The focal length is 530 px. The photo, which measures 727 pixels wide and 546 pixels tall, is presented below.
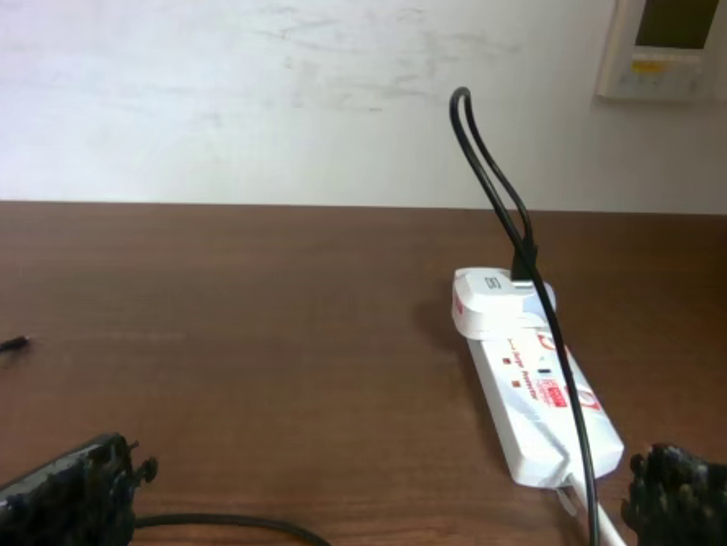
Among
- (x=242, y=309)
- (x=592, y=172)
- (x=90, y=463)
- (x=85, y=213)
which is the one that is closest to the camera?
(x=90, y=463)

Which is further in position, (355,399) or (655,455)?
(355,399)

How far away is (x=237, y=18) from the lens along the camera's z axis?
0.518m

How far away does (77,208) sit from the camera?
0.589 meters

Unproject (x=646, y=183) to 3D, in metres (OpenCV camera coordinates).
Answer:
(0.350, -0.110, 0.635)

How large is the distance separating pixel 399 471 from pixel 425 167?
391 mm

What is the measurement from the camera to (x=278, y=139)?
1.909 ft

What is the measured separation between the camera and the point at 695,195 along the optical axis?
64.7 cm

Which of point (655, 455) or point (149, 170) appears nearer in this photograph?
point (655, 455)

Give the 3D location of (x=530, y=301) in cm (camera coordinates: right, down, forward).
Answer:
(11.7, 2.0, 36.5)

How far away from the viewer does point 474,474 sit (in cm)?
29.9

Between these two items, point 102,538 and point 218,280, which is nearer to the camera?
point 102,538

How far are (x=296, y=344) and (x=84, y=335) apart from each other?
15.5 centimetres

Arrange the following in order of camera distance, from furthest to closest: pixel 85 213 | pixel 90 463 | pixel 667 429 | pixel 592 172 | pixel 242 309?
pixel 592 172 > pixel 85 213 > pixel 242 309 > pixel 667 429 > pixel 90 463

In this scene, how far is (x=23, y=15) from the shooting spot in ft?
1.669

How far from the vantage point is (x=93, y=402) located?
1.113 feet

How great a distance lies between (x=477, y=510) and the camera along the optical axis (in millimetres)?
279

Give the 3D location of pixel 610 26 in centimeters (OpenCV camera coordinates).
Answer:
(26.0, -25.9, 54.0)

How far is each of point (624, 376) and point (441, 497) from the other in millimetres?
181

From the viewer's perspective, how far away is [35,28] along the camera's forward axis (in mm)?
515

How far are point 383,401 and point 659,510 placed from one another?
0.877 feet

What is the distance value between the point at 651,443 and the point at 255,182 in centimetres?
46.3

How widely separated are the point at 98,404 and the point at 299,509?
0.150 metres
